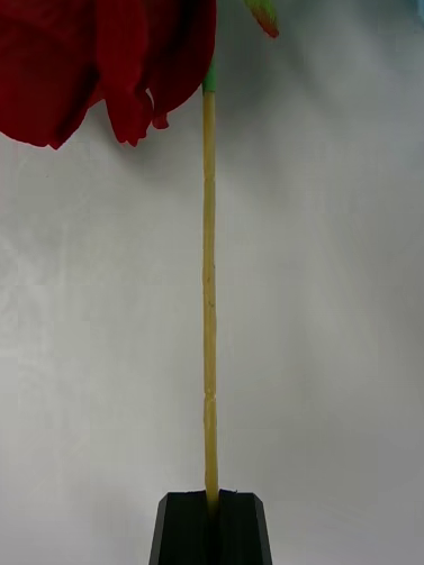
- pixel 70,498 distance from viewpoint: 0.166 meters
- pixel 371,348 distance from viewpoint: 0.169 meters
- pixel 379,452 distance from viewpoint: 0.170 meters
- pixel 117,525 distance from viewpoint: 0.167 meters
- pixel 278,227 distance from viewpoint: 0.166 meters
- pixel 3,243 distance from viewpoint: 0.162 meters
